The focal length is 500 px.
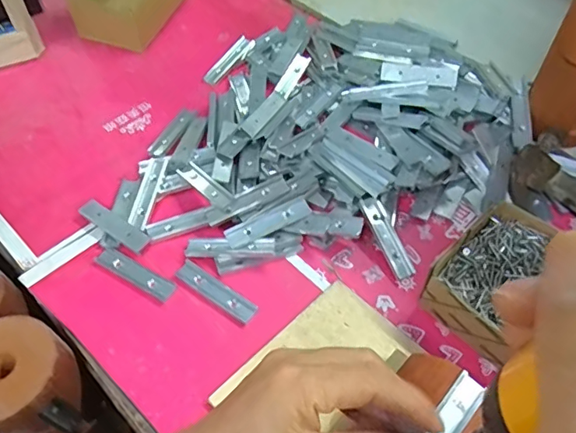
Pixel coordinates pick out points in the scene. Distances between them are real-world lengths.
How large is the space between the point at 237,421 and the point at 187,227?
255mm

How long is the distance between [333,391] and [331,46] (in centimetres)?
47.6

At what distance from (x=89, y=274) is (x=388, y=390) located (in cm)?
30.6

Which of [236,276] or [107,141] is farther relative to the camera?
[107,141]

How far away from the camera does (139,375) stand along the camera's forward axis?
0.39 m

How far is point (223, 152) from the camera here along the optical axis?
0.50 metres

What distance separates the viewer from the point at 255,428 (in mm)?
229

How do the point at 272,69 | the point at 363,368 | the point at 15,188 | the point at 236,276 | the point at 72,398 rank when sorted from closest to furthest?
the point at 363,368, the point at 72,398, the point at 236,276, the point at 15,188, the point at 272,69

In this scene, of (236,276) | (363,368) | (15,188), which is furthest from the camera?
(15,188)

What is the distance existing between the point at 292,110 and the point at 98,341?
306 mm

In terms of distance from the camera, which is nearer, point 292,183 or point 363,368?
point 363,368

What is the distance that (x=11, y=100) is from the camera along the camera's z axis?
57.9 cm

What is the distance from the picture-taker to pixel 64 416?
399mm

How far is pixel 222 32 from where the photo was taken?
0.66 meters

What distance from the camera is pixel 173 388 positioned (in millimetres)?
388

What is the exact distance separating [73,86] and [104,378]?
1.175 ft

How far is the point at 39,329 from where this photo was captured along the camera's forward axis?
37.9 cm

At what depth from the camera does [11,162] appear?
530 millimetres

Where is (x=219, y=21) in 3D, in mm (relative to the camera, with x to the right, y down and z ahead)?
(-93, -262, 675)

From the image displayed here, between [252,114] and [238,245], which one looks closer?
[238,245]

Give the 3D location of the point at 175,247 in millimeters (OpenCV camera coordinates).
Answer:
(-102, 28, 455)

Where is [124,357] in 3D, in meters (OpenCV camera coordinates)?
(-0.130, 0.112, 0.399)

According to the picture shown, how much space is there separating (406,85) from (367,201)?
14.7 centimetres
